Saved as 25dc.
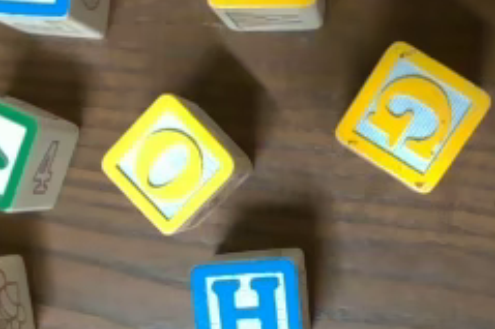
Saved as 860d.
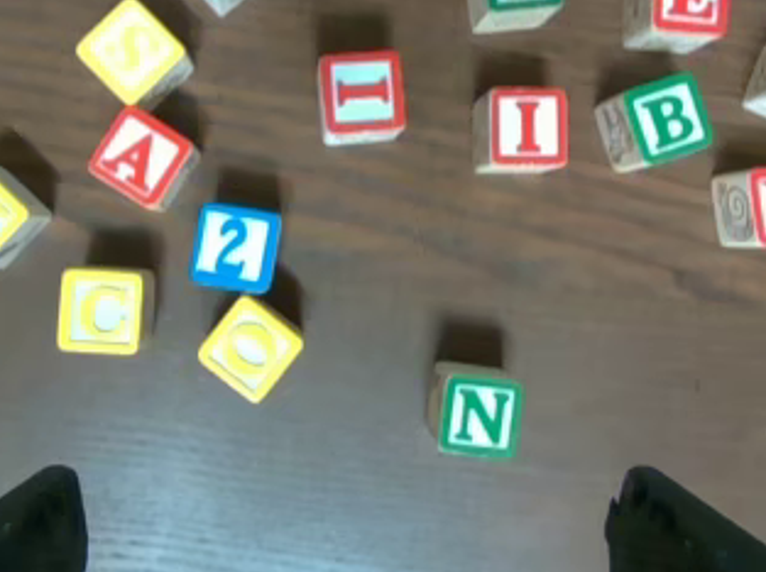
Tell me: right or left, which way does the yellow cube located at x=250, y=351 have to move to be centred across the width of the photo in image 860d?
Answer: right
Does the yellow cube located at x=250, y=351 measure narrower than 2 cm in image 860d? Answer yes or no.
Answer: no
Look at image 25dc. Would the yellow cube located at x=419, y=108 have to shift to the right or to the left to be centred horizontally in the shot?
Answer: left
